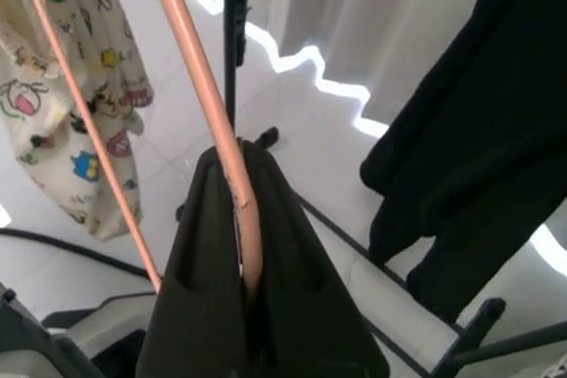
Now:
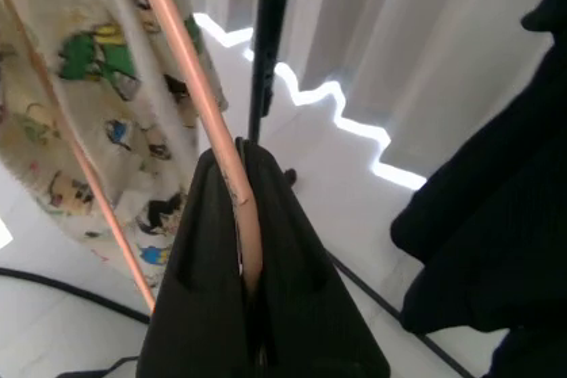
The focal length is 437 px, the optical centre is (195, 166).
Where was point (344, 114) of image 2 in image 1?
[324, 77]
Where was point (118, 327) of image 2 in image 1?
[107, 278]
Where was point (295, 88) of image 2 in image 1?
[275, 54]
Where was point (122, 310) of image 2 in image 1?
[107, 261]
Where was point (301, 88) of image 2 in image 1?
[280, 55]
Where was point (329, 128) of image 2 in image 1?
[311, 91]
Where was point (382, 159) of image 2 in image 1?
[363, 115]
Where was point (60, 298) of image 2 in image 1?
[51, 254]
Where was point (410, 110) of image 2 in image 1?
[386, 66]
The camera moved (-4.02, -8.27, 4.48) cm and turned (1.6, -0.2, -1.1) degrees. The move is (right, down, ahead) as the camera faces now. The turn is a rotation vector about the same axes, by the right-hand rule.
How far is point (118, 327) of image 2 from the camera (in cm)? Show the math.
Same point in image 1: (107, 278)
Lens distortion: small
Corrected for the turn = (107, 278) rotated by (-1.6, 0.2, 1.1) degrees = (106, 289)
Shift in y = 289 − 327 = -38 px
Pixels from centre = 289 − 166 = 123 px
Depth = (focal length × move down − pixels from centre × move ahead) ÷ shift = (437 × (-8.27) − 123 × 4.48) ÷ (-38) = (-3613.99 − 551.04) ÷ (-38) = -4165.03 ÷ (-38) = 109.6 cm
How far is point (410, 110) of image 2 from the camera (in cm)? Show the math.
Same point in image 1: (386, 66)
Lens distortion: small
Corrected for the turn = (386, 66) rotated by (-1.6, 0.2, 1.1) degrees = (388, 82)
Shift in y = 82 − 110 = -28 px
Pixels from centre = 82 − 166 = -84 px
Depth = (focal length × move down − pixels from centre × move ahead) ÷ shift = (437 × (-8.27) − (-84) × 4.48) ÷ (-28) = (-3613.99 − (-376.32)) ÷ (-28) = -3237.67 ÷ (-28) = 115.6 cm
